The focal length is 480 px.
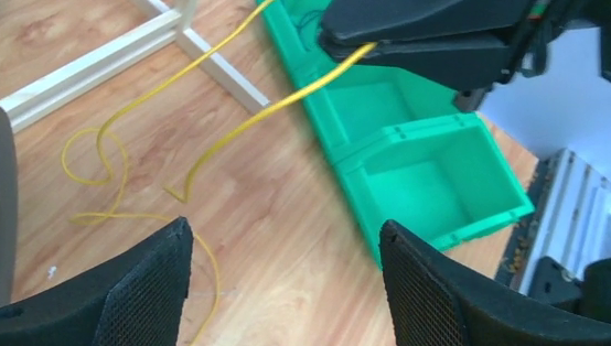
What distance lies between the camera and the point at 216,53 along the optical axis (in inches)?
20.61

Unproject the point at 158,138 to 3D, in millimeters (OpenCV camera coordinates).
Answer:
(-149, -35, 474)

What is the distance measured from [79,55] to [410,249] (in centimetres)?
46.9

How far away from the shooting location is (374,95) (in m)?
0.619

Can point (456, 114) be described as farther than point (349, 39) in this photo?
Yes

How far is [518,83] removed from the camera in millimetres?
700

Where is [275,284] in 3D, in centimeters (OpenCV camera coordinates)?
(-2.9, 10.6, 45.0)

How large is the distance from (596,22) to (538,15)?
96mm

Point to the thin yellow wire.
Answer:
(239,129)

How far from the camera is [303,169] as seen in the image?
1.722 ft

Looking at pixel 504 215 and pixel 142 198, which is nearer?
pixel 142 198

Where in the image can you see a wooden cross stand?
(139, 44)

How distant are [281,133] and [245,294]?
188 millimetres

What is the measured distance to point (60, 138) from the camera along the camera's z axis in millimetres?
434

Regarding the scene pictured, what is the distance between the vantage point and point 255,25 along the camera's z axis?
1.967 feet

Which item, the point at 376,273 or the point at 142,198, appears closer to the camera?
the point at 142,198

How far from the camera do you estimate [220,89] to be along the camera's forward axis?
0.532 m

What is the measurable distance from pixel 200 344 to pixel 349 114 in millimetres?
321

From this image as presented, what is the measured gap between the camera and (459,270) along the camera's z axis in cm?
10.4
